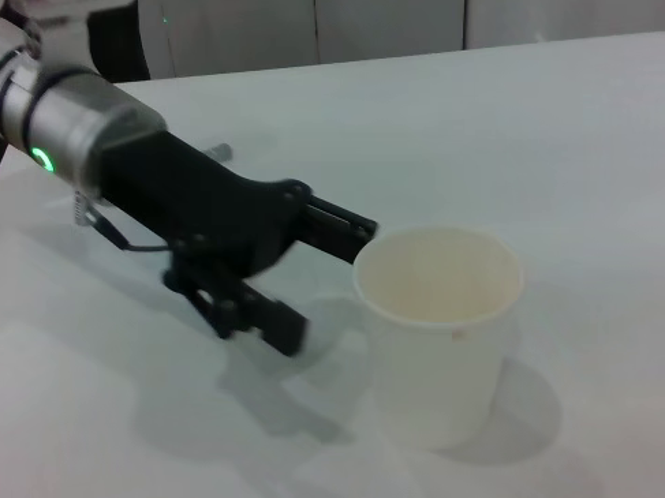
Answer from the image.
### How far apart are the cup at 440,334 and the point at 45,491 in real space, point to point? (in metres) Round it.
My estimate is 0.20 metres.

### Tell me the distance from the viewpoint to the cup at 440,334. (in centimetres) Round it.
Depth: 33 centimetres.

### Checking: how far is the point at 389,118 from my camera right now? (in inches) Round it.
27 inches, roughly.

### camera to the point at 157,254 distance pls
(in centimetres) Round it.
Its depth is about 53 centimetres.

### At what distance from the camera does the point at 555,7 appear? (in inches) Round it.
Around 47 inches.

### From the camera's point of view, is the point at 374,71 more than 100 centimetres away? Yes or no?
No

